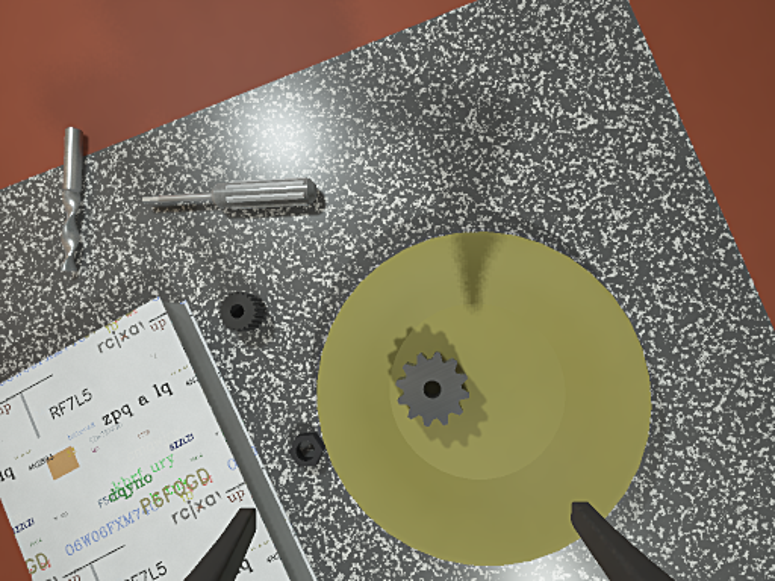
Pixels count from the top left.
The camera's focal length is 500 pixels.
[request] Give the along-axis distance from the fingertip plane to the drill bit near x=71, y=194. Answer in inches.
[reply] ~5.8 in
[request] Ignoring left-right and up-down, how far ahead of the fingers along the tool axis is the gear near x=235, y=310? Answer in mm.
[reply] ~121 mm
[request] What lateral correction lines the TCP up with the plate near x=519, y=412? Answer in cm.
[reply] 6.2 cm right
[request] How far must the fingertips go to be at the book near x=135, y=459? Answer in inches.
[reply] ~6.5 in
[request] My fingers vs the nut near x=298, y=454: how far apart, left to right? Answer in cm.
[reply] 5.5 cm left
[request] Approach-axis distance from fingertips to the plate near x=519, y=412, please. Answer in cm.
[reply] ~9.9 cm
